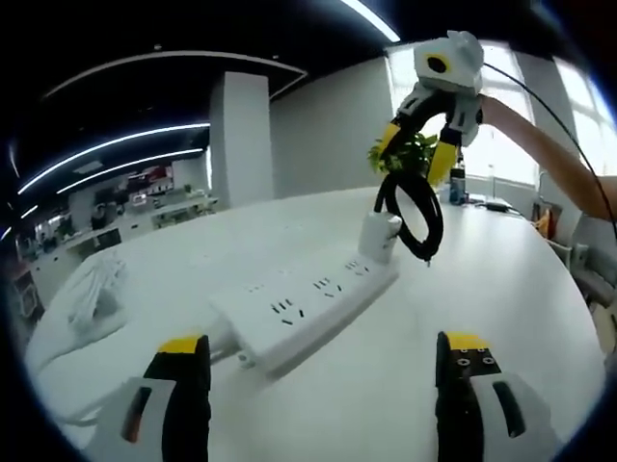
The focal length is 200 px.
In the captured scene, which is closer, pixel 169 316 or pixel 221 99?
pixel 169 316

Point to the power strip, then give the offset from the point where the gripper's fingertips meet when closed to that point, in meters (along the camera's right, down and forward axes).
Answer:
[308, 310], offset (-0.004, 0.002, 0.029)

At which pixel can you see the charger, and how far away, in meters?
[379, 238], 0.214 meters

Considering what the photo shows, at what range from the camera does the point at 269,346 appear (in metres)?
0.122

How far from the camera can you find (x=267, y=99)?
242.5 cm

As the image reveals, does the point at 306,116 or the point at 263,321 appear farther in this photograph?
the point at 306,116

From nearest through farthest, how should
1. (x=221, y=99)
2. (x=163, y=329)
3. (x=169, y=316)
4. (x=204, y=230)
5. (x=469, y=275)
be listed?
(x=163, y=329), (x=169, y=316), (x=469, y=275), (x=204, y=230), (x=221, y=99)

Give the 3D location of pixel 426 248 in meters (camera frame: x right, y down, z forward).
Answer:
(0.107, 0.006, 0.182)

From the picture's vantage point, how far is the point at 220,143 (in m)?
2.248

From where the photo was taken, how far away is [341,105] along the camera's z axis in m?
2.368

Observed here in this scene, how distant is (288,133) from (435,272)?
3.570m

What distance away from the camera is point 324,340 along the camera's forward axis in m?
0.152

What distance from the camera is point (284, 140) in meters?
3.267

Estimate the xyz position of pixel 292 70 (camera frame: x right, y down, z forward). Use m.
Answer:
(-0.394, -2.664, 2.301)

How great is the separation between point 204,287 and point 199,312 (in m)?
0.058

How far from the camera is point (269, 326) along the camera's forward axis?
0.134 meters

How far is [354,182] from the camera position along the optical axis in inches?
103.83

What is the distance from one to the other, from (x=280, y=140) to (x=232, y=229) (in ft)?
11.140

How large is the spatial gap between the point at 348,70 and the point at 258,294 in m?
3.158
